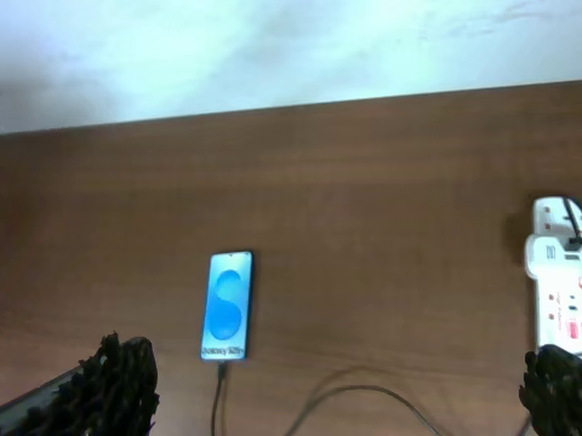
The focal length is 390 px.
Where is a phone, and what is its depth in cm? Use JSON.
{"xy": [227, 307], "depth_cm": 58.1}
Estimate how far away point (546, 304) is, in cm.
45.5
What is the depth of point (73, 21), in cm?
54.8
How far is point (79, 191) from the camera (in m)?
0.760
